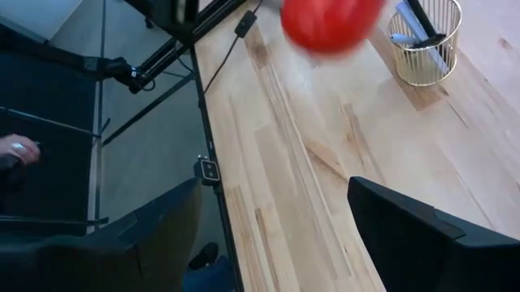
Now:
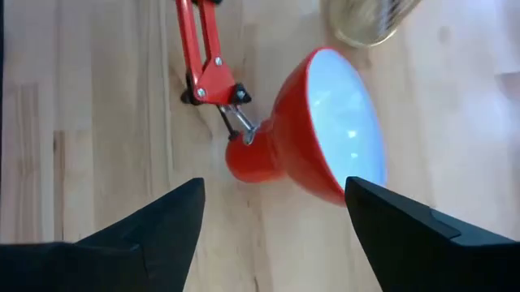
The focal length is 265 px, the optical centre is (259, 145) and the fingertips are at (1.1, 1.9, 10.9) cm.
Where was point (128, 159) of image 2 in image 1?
[300, 214]
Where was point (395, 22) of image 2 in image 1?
[450, 58]
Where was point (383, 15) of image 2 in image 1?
[437, 58]
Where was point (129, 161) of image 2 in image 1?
[301, 216]
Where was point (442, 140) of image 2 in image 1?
out of view
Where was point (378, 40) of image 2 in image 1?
[445, 74]
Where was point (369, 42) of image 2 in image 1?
[438, 79]
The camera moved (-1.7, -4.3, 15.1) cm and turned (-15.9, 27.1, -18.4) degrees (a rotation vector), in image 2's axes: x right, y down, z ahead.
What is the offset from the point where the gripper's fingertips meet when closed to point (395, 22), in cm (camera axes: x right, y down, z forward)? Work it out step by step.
Match in image 1: (450, 58)
Lens distortion: small
Corrected for the turn = (450, 58) rotated by (15.9, -27.1, 18.4) degrees = (335, 38)
Disparity in x = 335 - 395 = -60 px
Pixels from centre = 335 - 259 = 76 px
Depth = (focal length * move right - pixels from centre * move ahead) / disparity = (265 * (-1.7) - 76 * 15.1) / (-60) = (-450.5 - 1147.6) / (-60) = -1598.1 / (-60) = 26.6 cm
Right of the camera ≈ 13.8 cm
Down from the camera ≈ -12.7 cm
From the fingertips = (right, down, depth) - fingertips = (13.8, -12.7, 26.6) - (1.1, 1.9, 10.9) = (12.7, -14.6, 15.7) cm
Between the fingers? no
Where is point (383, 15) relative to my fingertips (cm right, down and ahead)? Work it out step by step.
Match in image 1: (437, 58)
Lens distortion: small
Corrected for the turn = (437, 58) rotated by (15.9, -27.1, 18.4) degrees = (327, 33)
Disparity in x = 327 - 383 = -56 px
Pixels from centre = 327 - 259 = 68 px
Depth = (focal length * move right - pixels from centre * move ahead) / disparity = (265 * (-1.7) - 68 * 15.1) / (-56) = (-450.5 - 1026.8) / (-56) = -1477.3 / (-56) = 26.4 cm
Right of the camera ≈ 12.5 cm
Down from the camera ≈ -13.2 cm
From the fingertips = (right, down, depth) - fingertips = (12.5, -13.2, 26.4) - (1.1, 1.9, 10.9) = (11.4, -15.1, 15.5) cm
Between the fingers? no
